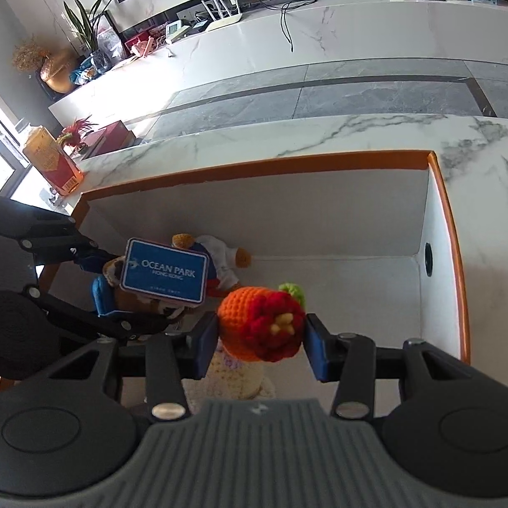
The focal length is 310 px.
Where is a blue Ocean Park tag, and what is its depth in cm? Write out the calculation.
Location: (161, 271)
Opposite edges: (125, 263), (206, 281)
Apparent span = √((206 − 125)² + (281 − 263)²) = 83 px
Real span ≈ 5.9 cm
Depth = focal length × real span / apparent span = 310 × 5.9 / 83 = 22.0 cm
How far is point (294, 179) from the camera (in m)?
0.200
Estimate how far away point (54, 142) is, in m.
0.470
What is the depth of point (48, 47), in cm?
166.8
